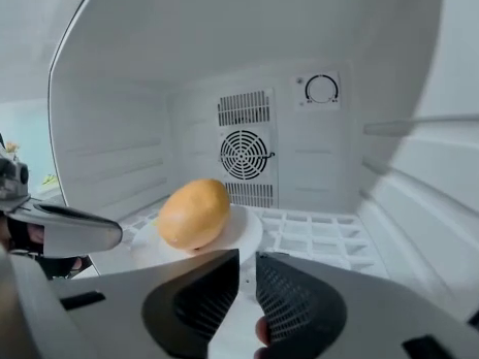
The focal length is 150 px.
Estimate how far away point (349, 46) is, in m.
0.133
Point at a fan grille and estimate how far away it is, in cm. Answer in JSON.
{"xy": [246, 153], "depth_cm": 23.9}
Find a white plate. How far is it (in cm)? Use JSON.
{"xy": [243, 221], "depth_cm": 19.4}
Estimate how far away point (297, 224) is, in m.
0.194
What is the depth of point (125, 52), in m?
0.115
